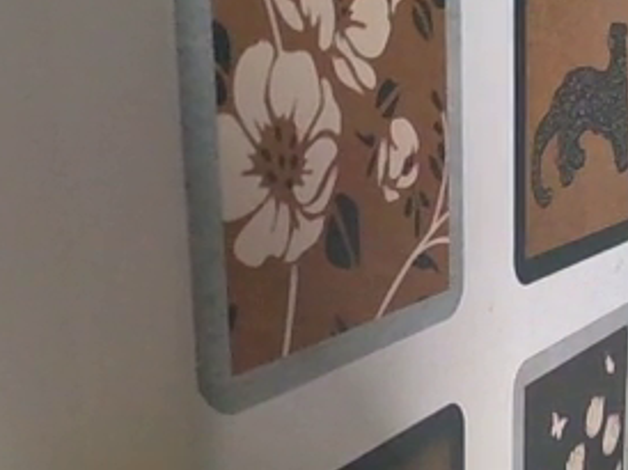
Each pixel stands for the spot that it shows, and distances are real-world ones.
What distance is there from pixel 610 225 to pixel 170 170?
0.082 m

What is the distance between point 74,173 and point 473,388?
0.052m

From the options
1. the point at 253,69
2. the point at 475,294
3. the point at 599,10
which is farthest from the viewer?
the point at 599,10

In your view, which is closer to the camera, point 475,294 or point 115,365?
point 115,365

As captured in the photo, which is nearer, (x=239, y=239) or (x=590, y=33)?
(x=239, y=239)

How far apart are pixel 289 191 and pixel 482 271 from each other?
34mm

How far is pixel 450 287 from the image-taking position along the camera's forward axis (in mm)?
95

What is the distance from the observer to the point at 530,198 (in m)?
0.109

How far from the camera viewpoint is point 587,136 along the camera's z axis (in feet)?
0.396

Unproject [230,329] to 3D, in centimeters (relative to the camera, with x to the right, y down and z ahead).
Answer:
(-0.6, 0.7, 6.9)

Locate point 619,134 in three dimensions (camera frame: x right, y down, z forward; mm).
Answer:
(41, -14, 129)

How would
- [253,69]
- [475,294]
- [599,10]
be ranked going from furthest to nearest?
[599,10]
[475,294]
[253,69]

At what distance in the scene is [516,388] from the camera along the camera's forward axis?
4.31 inches

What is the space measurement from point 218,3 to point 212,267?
0.019 m

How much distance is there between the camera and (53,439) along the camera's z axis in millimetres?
78

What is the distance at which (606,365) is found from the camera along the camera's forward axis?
0.432ft

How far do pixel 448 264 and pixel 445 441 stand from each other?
1.9 centimetres

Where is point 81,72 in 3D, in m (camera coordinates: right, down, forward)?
(-0.018, -0.013, 0.068)

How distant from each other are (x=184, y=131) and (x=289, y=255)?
15 mm

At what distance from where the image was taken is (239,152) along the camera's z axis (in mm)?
68

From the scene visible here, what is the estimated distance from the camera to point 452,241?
9.5 cm

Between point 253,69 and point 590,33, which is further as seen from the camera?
point 590,33

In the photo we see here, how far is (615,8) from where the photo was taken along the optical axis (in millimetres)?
125
